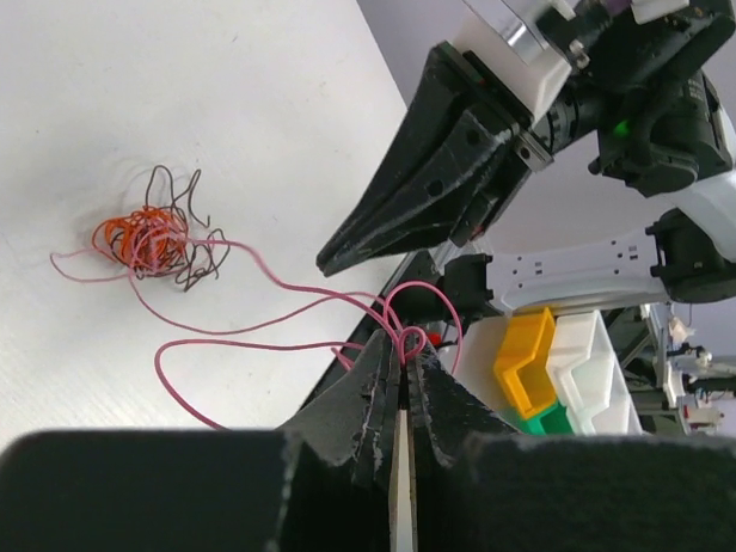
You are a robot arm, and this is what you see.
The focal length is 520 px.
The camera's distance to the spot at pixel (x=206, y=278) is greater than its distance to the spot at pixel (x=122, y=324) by 7 cm.
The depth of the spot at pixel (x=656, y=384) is 233 cm.
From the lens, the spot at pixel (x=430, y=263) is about 80 cm away.
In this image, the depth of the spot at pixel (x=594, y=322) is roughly 93 cm.
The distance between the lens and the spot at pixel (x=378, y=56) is 79 cm.
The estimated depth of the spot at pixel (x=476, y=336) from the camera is 90 cm.
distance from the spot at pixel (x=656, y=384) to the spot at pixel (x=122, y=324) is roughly 250 cm
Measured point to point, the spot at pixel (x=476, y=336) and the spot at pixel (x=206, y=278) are 55 cm apart.
